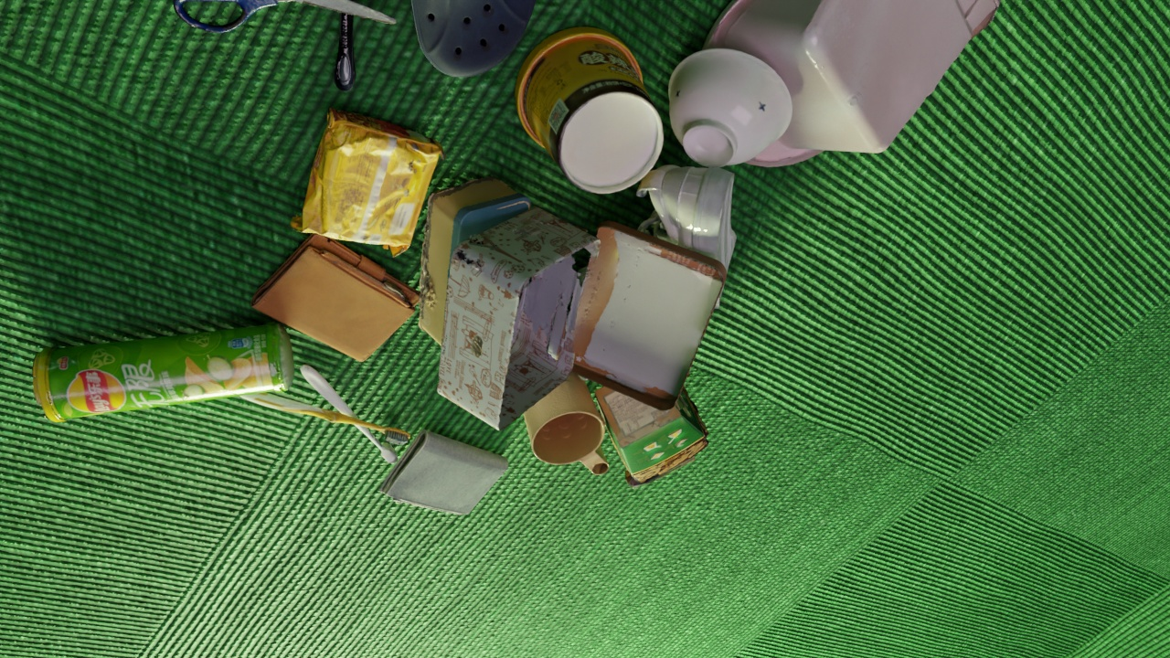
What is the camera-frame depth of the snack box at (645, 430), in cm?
98.1
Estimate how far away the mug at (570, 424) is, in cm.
97.5
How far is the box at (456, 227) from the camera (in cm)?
81.6
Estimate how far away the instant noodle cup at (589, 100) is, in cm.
73.4
